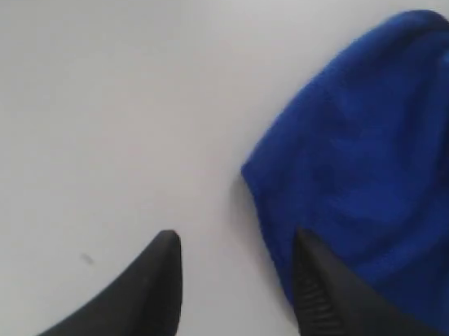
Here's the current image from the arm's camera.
(1) How far must the arm move sideways so the gripper is aligned with the blue towel @ (376, 159) in centimetres?
Solution: 7.2 cm to the right
(2) Need depth of the blue towel @ (376, 159) from the camera. Measure in centimetres.
Solution: ~20.4 cm
